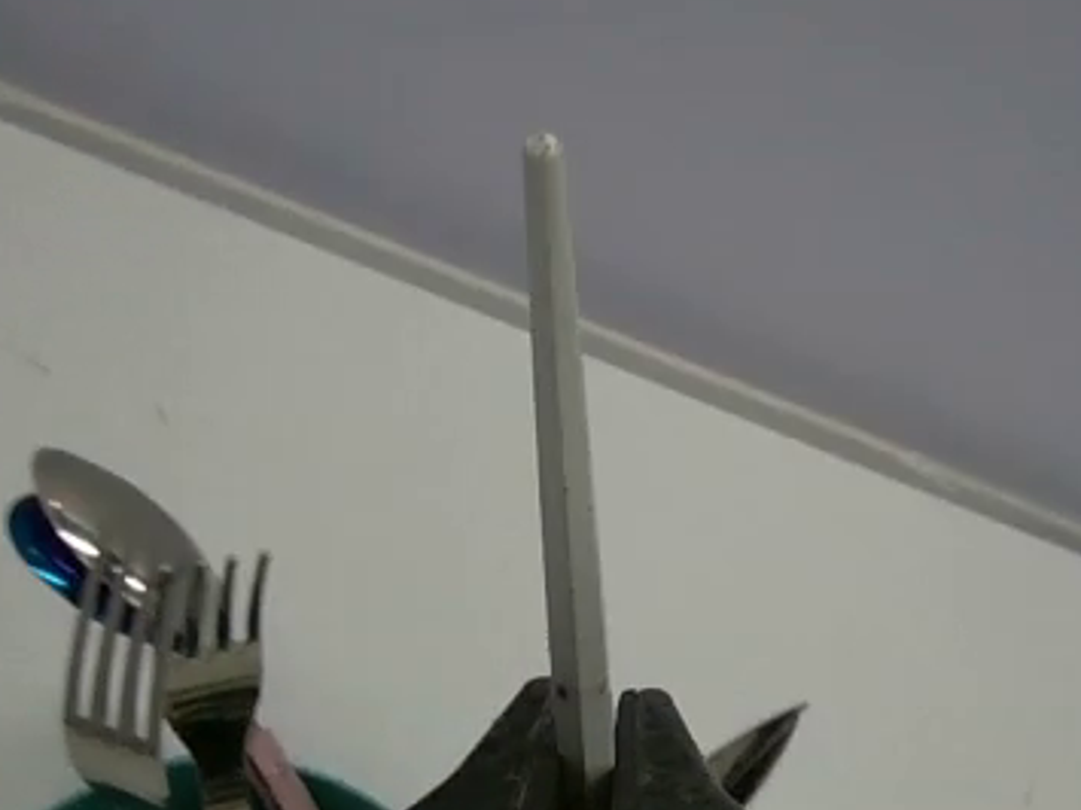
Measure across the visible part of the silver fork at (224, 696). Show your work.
Real span: about 2.1 cm
Edges: (169, 694), (258, 698)
Span in pixels = sqrt((258 - 169)^2 + (698 - 694)^2) = 89 px
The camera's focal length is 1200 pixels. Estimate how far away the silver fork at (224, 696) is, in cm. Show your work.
Distance = focal length * real span / span in pixels = 1200 * 2.1 / 89 = 28.3 cm
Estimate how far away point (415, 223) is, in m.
0.645
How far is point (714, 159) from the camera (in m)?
0.602
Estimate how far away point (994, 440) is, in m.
0.750
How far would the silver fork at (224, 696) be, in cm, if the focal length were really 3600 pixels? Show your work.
Distance = focal length * real span / span in pixels = 3600 * 2.1 / 89 = 84.9 cm
